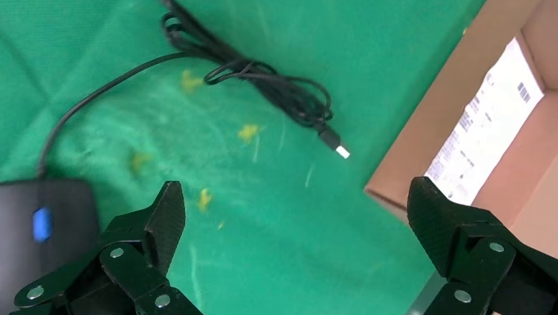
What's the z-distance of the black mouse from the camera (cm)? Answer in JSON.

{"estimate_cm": 19.6}

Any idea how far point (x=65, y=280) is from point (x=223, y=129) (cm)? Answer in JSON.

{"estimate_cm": 16.9}

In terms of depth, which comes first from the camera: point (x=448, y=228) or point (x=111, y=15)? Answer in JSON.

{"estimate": "point (x=448, y=228)"}

